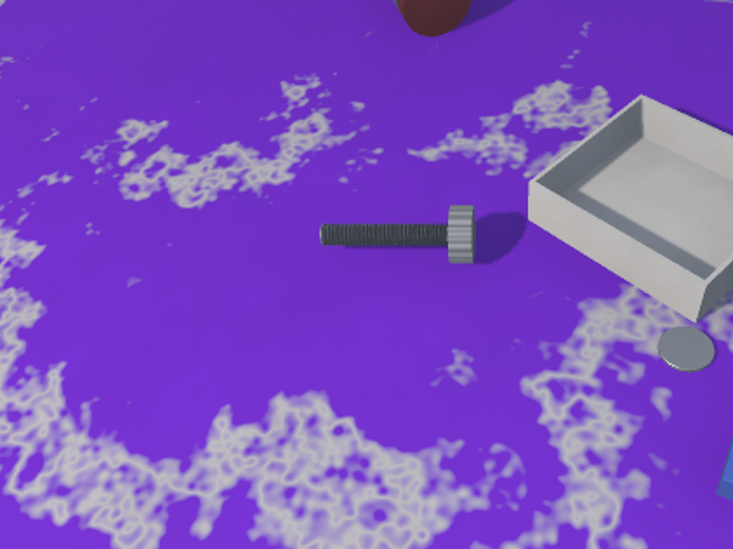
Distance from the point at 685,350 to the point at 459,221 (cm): 11.7
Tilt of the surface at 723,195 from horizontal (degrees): 0
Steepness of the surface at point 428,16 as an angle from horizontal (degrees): 90
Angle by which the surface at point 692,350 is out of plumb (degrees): 90
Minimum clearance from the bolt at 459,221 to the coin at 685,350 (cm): 9.3
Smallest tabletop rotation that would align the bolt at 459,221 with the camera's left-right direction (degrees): 8
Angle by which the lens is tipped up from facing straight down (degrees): 42
